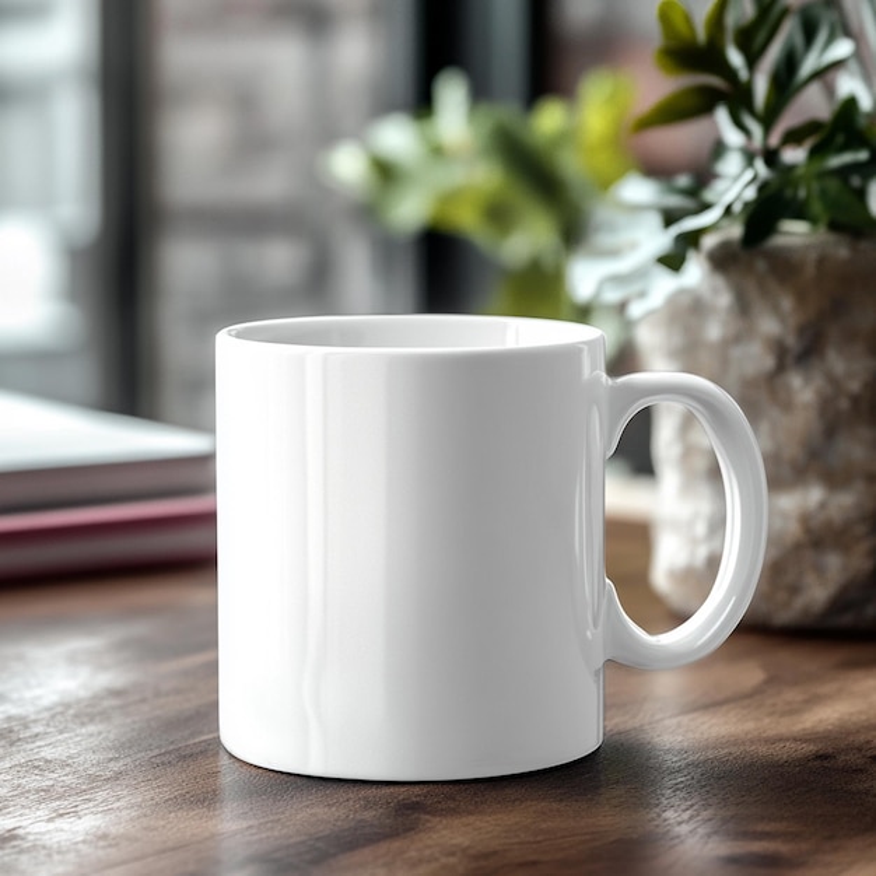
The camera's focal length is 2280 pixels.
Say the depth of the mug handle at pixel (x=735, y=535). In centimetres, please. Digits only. 50.5
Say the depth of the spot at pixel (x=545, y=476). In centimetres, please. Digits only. 48.1
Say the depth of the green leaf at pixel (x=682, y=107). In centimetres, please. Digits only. 60.4
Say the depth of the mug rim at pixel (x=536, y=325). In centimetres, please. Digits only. 52.2
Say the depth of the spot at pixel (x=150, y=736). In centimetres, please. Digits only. 52.1
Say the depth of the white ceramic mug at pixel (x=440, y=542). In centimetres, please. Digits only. 47.3
